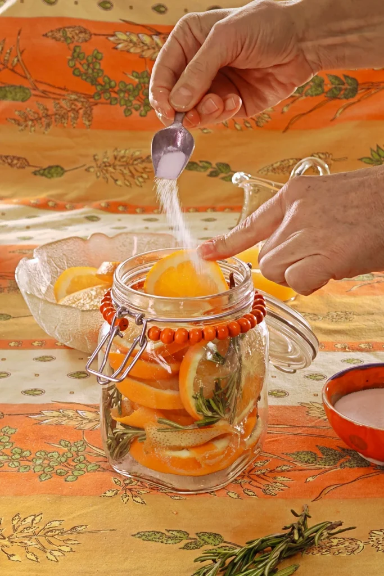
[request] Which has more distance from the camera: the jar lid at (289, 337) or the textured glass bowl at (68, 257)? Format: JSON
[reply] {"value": "textured glass bowl"}
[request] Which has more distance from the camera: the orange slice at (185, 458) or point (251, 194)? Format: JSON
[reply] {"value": "point (251, 194)"}
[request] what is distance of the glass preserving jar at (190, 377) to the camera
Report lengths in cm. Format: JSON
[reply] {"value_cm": 66.4}
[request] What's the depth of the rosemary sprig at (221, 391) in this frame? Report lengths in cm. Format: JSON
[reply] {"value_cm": 67.4}
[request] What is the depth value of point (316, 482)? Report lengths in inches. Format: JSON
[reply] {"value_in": 27.4}
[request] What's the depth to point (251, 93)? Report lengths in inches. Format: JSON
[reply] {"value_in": 36.2}
